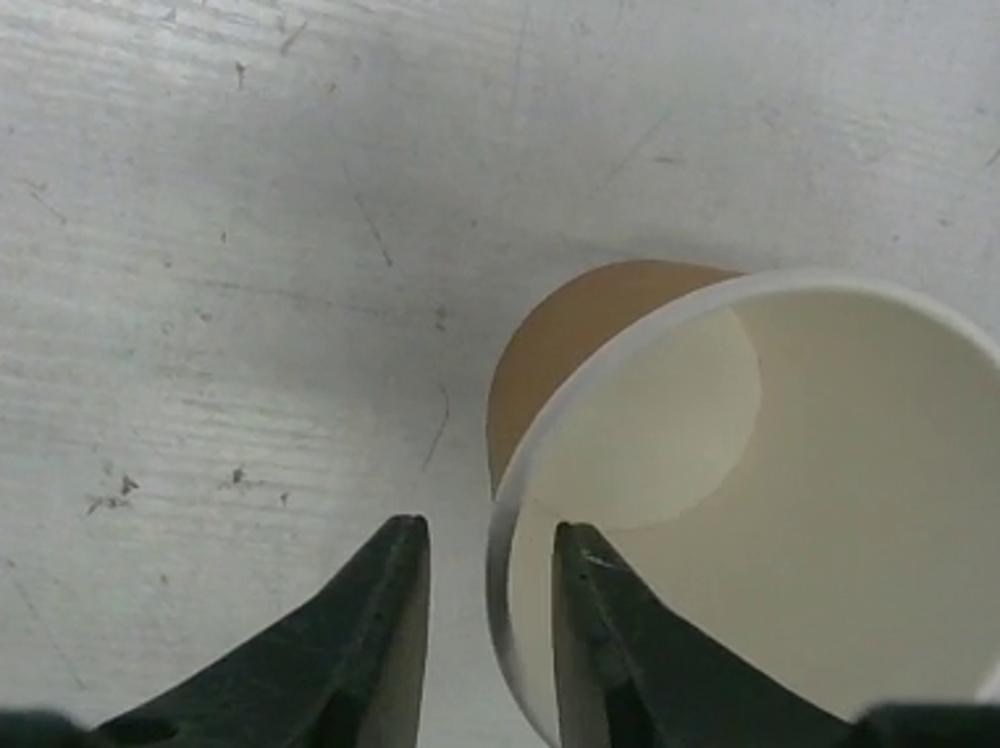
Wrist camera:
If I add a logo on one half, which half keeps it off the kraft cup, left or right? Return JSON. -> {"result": "left"}
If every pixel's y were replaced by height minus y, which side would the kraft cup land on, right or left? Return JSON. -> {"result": "right"}
